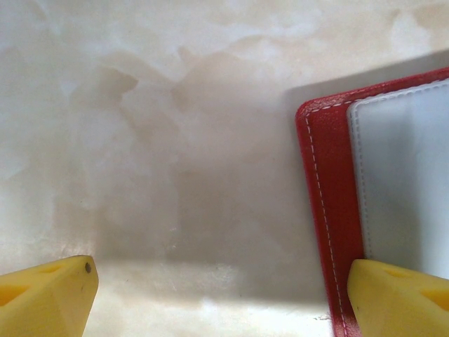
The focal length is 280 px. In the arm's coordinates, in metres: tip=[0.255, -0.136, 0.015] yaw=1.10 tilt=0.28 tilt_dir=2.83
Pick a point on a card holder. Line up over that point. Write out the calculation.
Card holder: at (324, 211)
Going straight down, the gripper lands at: (223, 263)
Offset right in the picture ~ 0.034 m
Offset up in the picture ~ 0.022 m
Picture right, in the arm's axes = (cos(yaw), sin(yaw)) = (cos(1.10), sin(1.10)) = (0.454, 0.891)
Picture up, in the arm's axes = (-sin(yaw), cos(yaw)) = (-0.891, 0.454)
Move = offset right * picture right + offset up * picture up = 0.034 * (0.454, 0.891) + 0.022 * (-0.891, 0.454) = (-0.004, 0.040) m
Goal = tip + move = (0.255, -0.136) + (-0.004, 0.040) = (0.251, -0.096) m
Length of the move = sqrt((-0.004)**2 + 0.040**2) = 0.040 m
Lined up before the move (within 0.02 m)? 0.040 >= 0.02, so no
